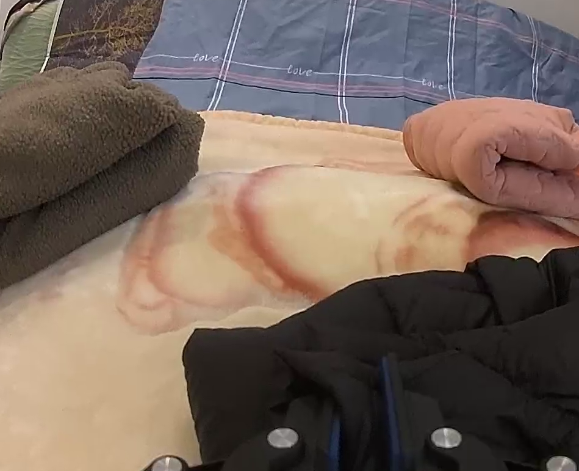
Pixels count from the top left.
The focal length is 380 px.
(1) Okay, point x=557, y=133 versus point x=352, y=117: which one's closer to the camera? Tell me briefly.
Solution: point x=557, y=133
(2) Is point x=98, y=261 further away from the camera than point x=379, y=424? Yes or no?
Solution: Yes
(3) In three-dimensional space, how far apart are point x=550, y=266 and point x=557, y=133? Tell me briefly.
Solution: approx 8.9 inches
